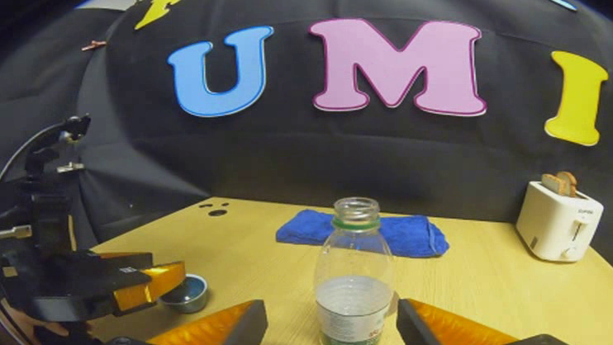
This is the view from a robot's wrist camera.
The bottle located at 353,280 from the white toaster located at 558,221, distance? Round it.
About 45 cm, straight-line.
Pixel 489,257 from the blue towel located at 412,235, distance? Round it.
About 18 cm, straight-line.
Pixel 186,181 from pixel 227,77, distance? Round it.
About 45 cm, straight-line.
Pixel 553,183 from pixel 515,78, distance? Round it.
About 27 cm, straight-line.
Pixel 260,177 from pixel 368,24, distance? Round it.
About 55 cm, straight-line.
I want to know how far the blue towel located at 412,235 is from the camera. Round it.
It's about 51 cm away.
